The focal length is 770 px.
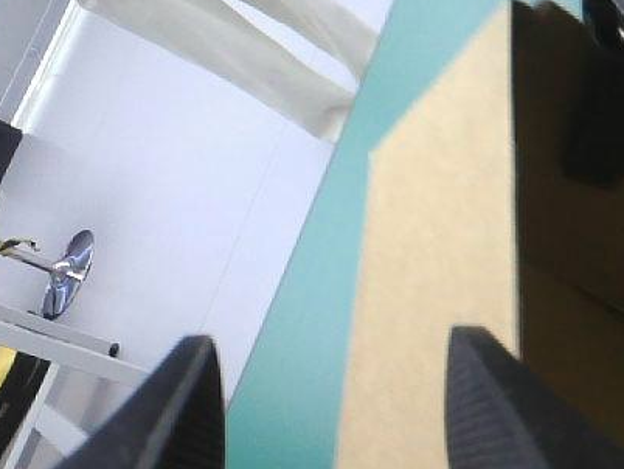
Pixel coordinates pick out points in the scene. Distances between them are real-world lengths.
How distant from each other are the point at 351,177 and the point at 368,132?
4.5 centimetres

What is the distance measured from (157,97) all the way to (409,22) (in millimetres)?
3216

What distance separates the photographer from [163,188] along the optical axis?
10.429 ft

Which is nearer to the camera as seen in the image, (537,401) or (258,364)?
(537,401)

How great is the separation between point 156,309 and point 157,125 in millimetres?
1164

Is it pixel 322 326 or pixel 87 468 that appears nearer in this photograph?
pixel 87 468

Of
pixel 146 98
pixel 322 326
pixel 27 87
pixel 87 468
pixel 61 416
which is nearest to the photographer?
pixel 87 468

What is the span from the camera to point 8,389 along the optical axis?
134.09 inches

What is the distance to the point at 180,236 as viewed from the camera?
2.85 m

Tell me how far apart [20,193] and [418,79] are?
4.82 meters

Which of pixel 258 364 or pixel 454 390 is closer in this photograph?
pixel 454 390

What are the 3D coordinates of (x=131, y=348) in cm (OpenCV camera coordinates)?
(-64.2, 40.3, 277.9)

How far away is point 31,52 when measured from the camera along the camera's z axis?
5.72 m

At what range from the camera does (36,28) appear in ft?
18.75

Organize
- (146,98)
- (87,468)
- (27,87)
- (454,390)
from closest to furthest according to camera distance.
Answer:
(87,468) < (454,390) < (146,98) < (27,87)

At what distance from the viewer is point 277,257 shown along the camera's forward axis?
225.4cm

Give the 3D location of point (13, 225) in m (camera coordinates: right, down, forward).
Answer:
(-1.848, -0.057, 4.816)

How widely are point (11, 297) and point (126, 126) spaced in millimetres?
1134

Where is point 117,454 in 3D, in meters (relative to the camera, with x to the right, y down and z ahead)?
(-0.021, 0.024, 0.085)

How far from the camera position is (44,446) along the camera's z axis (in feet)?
9.50

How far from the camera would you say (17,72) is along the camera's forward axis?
5717 mm

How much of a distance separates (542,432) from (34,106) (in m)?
6.11

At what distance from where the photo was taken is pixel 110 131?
4.12 meters
